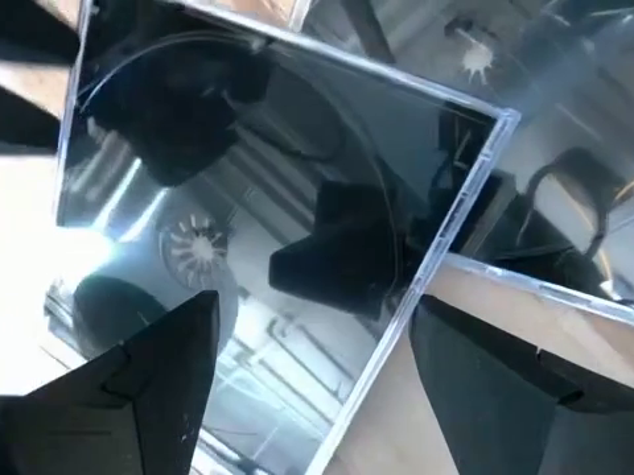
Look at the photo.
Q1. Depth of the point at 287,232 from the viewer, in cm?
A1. 12.8 cm

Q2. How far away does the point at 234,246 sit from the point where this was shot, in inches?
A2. 5.2 in

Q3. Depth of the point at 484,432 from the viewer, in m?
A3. 0.076 m

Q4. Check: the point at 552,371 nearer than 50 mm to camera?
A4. no

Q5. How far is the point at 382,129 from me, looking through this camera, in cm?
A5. 12.1 cm

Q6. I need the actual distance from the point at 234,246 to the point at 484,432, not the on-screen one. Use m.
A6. 0.084 m

